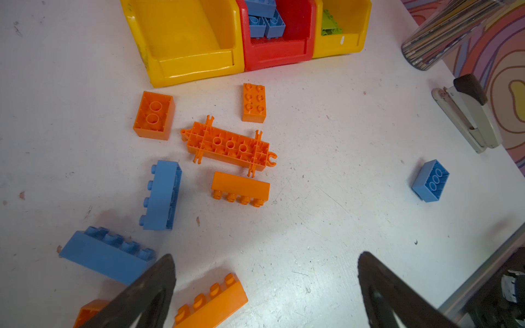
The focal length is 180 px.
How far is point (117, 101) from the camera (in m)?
0.23
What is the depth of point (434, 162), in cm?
30.9
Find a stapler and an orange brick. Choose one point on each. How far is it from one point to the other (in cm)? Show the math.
Stapler: at (462, 100), depth: about 37.8 cm
Orange brick: at (154, 121), depth: about 21.9 cm
Offset in the image plane: about 54.3 cm
Depth offset = 37.8 - 21.9 = 15.9 cm
Total distance = sqrt(offset in the image plane^2 + depth offset^2) = sqrt(54.3^2 + 15.9^2) = 56.6 cm
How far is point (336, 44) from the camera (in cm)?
31.6
